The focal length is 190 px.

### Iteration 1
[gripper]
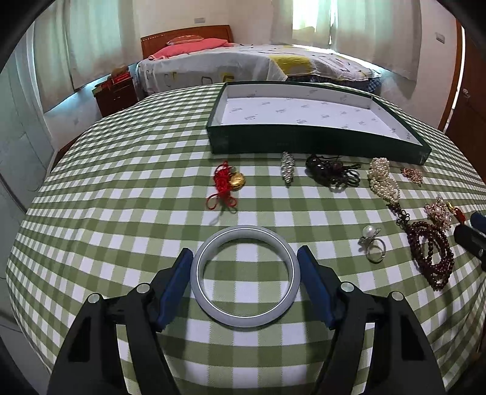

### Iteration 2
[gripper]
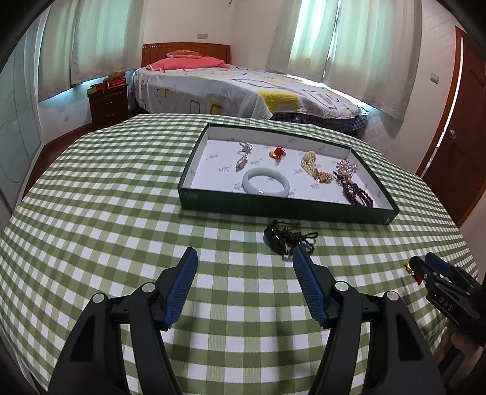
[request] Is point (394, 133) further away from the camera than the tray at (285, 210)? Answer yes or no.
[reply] Yes.
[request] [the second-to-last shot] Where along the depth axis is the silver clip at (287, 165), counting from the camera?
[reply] 0.176 meters.
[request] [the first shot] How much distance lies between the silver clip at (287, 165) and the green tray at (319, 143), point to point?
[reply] 0.052 meters.
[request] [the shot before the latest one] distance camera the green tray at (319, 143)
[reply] 0.187 meters.
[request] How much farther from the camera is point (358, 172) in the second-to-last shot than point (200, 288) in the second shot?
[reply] 0.026 meters.
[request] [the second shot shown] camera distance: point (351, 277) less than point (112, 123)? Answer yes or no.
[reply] Yes.
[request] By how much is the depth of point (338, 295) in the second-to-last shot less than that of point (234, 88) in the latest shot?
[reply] 0.549 meters.
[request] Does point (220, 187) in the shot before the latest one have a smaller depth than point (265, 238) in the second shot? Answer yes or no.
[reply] Yes.
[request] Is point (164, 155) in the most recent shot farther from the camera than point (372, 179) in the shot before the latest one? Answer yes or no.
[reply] Yes.
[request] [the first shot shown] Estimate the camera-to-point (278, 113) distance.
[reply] 0.271 meters.
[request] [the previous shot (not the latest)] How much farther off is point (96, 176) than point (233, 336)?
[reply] 0.106 meters.
